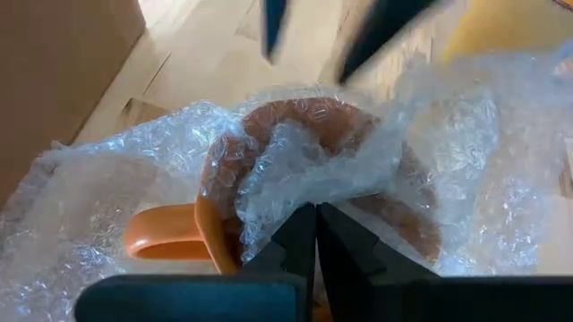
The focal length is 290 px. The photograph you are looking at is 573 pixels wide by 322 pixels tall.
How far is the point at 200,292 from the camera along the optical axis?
0.114ft

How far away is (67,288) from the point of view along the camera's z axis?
0.163 m

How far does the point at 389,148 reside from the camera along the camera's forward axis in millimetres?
109

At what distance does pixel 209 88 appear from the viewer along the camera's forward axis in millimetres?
237

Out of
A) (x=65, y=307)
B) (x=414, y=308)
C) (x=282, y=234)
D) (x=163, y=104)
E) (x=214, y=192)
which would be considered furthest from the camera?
(x=163, y=104)

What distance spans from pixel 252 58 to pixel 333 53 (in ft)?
0.255

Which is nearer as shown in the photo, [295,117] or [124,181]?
[295,117]

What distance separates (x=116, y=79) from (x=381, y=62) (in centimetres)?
23.5

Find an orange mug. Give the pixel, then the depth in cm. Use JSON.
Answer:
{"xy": [300, 116], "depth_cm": 11.2}

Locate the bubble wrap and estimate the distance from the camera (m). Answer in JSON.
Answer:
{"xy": [300, 192], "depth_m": 0.102}

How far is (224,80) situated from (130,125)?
8.1cm

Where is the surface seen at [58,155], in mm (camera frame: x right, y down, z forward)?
(-150, -6, 187)

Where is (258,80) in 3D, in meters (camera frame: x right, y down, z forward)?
(-0.026, -0.072, 0.248)

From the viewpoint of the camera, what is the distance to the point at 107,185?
18.8cm

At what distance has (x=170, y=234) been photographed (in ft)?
0.354

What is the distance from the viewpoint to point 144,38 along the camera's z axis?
24.9cm

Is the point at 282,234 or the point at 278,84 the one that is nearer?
the point at 282,234

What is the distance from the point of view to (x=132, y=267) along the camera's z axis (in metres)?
0.171

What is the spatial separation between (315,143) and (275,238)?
46 millimetres
